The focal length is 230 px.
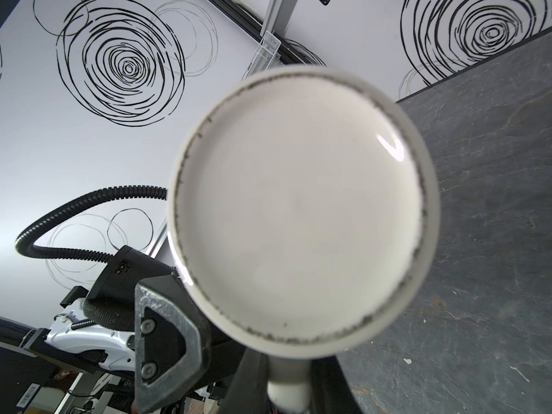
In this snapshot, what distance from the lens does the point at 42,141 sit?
25.03 inches

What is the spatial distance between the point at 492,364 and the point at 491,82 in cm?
42.7

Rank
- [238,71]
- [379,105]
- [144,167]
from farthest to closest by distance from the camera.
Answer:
[238,71]
[144,167]
[379,105]

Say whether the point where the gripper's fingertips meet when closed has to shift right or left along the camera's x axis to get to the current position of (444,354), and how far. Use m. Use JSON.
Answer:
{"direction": "right", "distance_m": 0.197}

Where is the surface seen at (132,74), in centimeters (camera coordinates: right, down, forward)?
(-40.5, -35.1, 67.9)

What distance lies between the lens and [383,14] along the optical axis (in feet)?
1.695

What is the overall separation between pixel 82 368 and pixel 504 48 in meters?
0.923

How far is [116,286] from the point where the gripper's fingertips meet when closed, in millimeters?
187

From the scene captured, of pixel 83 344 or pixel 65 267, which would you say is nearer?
pixel 83 344

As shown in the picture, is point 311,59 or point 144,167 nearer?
point 144,167

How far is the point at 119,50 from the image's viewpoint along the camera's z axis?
2.190 feet

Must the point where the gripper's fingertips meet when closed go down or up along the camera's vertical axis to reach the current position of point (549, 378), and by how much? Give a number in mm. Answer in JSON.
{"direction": "down", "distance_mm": 90}

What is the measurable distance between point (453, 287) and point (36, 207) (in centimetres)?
93.3

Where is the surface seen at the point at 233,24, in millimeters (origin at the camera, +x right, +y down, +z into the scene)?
(-132, -538, 737)

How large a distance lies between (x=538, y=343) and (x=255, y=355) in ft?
0.973

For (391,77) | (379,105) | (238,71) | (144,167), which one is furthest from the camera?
(238,71)

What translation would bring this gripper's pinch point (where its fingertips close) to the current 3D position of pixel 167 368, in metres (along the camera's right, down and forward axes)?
(-0.066, 0.034, 0.038)

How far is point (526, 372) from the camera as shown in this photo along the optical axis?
8.01 inches

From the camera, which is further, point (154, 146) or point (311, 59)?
point (311, 59)

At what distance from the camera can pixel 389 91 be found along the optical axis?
0.682 m

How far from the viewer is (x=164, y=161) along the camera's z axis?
2.335ft

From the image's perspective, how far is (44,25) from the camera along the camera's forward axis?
24.54 inches

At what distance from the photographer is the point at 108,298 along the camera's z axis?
21.2 cm

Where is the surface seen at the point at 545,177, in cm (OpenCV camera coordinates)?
(32.3, -3.3, 25.7)

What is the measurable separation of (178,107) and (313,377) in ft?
2.570

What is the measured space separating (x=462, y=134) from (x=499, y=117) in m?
0.054

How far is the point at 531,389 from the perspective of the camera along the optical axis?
0.644 ft
